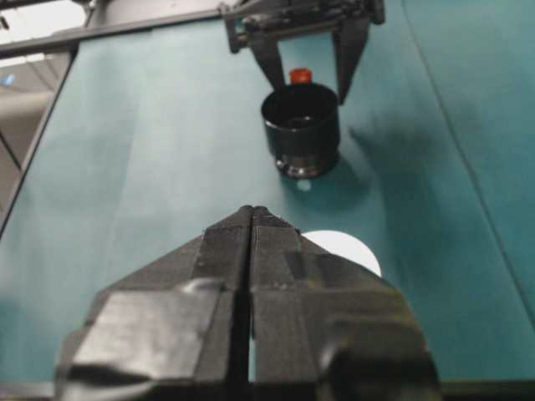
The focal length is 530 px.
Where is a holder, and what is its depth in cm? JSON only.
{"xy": [301, 129], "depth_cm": 45.3}
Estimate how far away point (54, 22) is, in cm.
85.5
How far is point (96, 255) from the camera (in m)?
0.482
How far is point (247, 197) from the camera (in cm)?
50.1
